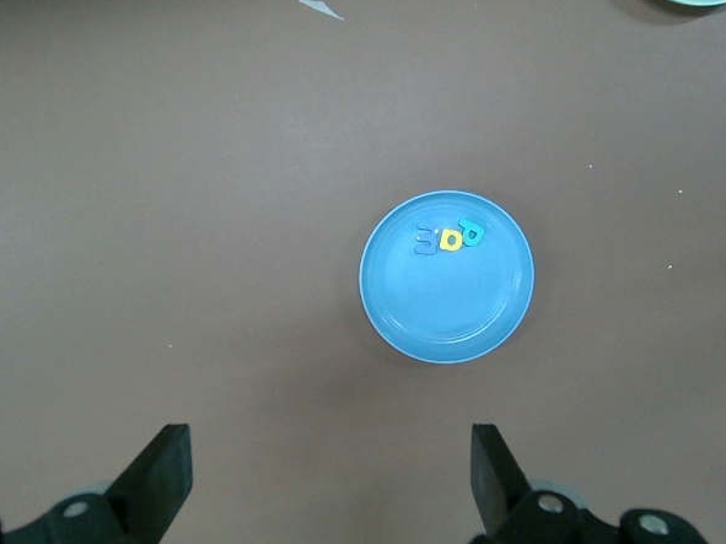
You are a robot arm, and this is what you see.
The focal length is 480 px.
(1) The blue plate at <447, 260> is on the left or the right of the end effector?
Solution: I'd say right.
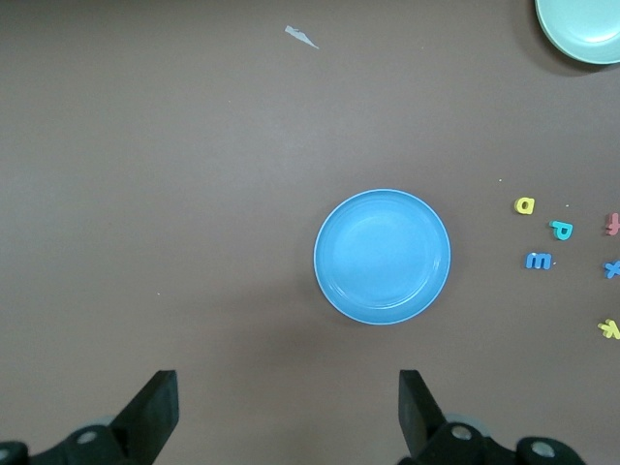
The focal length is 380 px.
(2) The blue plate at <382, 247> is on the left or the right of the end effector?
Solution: I'd say right.
